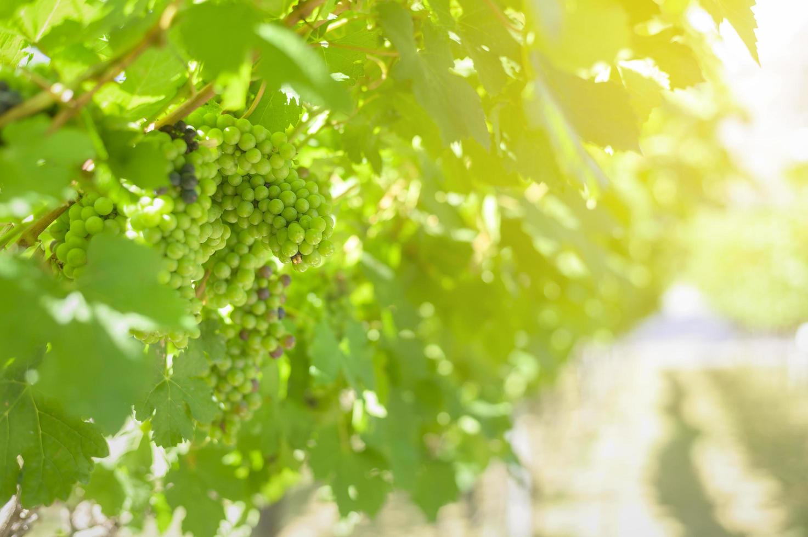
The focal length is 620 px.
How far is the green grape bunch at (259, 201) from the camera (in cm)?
59.5
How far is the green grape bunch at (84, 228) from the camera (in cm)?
51.3
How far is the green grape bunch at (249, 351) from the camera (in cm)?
76.6
